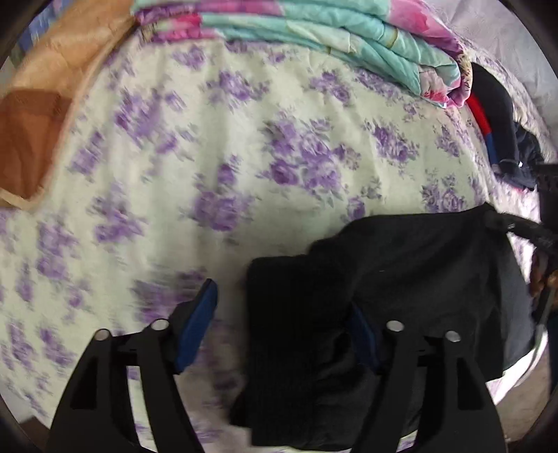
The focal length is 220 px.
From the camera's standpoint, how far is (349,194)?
147 millimetres

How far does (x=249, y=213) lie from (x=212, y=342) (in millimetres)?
85

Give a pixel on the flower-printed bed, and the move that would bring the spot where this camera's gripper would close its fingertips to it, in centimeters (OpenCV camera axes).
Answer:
[244, 146], offset (-2.2, -9.2, 0.9)

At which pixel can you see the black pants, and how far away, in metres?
(400, 279), 0.138 metres

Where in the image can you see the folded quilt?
[348,38]

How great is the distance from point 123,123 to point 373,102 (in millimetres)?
230

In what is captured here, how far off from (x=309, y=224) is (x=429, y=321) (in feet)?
0.453

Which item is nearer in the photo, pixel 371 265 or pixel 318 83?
pixel 371 265

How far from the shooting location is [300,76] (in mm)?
161

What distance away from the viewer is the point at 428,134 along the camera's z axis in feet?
0.566

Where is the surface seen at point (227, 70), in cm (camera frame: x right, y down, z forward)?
(-4.5, -14.5, 15.3)

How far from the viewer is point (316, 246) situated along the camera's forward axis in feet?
0.418

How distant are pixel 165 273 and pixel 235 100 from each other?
0.452ft

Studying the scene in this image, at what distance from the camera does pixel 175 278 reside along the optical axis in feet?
0.390

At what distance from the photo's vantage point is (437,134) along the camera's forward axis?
0.175 metres

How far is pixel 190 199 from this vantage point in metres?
0.129

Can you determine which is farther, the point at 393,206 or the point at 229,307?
the point at 393,206

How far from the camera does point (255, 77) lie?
15.4 centimetres

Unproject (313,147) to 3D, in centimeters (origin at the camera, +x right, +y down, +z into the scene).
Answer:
(2.7, -6.0, 14.8)

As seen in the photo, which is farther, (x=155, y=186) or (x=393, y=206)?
(x=393, y=206)
